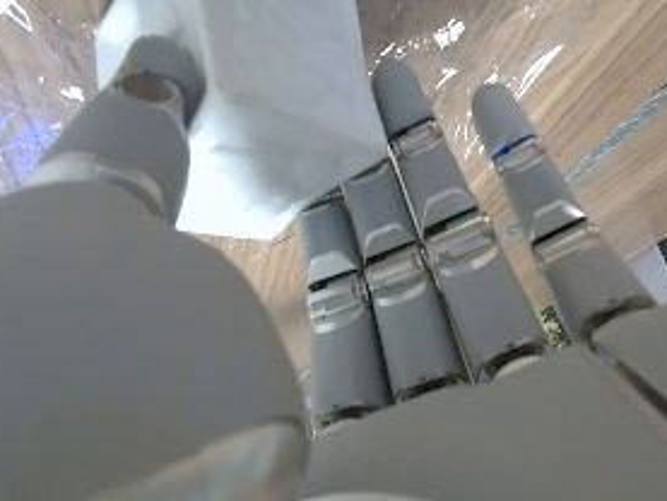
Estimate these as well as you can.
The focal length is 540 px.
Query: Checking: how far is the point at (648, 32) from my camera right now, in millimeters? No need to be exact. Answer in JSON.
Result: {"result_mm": 232}
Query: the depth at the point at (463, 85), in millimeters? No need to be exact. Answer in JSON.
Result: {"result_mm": 234}
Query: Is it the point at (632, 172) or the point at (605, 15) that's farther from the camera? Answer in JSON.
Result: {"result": "point at (632, 172)"}
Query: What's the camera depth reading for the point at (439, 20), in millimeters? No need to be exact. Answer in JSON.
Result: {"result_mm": 195}
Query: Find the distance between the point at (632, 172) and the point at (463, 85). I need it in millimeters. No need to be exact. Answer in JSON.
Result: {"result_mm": 213}
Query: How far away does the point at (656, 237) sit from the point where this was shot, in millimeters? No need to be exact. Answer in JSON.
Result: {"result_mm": 555}
